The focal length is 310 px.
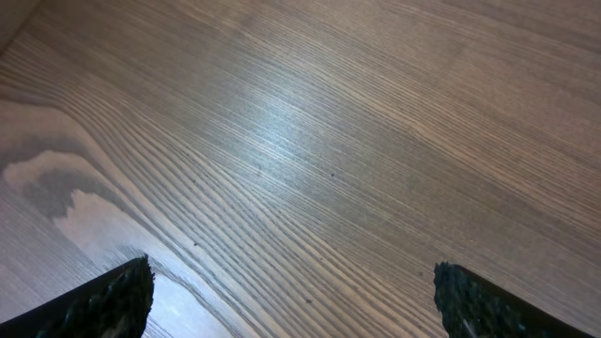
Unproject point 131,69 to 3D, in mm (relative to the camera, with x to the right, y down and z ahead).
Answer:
(-189, -111, 337)

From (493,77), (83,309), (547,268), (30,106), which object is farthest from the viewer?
(30,106)

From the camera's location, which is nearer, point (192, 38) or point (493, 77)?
point (493, 77)

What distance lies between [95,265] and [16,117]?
0.687 ft

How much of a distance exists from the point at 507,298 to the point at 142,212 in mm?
309

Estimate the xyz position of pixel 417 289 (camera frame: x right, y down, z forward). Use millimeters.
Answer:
(94, 97, 245)

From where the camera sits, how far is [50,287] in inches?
11.92

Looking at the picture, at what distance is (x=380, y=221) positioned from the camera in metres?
0.260

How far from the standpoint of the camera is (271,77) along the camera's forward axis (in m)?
0.305

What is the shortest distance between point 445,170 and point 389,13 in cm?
16.2

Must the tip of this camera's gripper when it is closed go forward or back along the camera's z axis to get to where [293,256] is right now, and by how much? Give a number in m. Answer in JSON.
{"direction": "forward", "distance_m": 0.172}

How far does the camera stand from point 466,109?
266 mm

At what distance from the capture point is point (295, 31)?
1.017ft

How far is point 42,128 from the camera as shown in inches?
13.51

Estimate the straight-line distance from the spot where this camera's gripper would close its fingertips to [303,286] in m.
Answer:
0.178

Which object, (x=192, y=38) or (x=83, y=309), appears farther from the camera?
(x=192, y=38)

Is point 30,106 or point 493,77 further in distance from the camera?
point 30,106

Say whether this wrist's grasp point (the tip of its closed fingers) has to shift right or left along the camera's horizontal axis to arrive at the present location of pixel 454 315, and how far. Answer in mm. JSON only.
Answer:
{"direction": "right", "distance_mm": 47}

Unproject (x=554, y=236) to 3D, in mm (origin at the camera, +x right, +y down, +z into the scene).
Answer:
(198, 52, 236)

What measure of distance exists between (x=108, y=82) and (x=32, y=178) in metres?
0.135

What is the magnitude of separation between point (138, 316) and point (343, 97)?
245 millimetres

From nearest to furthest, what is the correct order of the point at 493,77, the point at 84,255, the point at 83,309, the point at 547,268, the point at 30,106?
the point at 83,309
the point at 547,268
the point at 493,77
the point at 84,255
the point at 30,106

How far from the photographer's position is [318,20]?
1.010ft

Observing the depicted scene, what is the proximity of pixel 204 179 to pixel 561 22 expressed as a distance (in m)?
0.354

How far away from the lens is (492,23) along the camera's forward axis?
0.906 feet

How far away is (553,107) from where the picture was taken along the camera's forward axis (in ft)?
0.832

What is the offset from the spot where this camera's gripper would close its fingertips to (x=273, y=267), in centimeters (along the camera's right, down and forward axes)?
(-2.3, 5.2, 17.3)
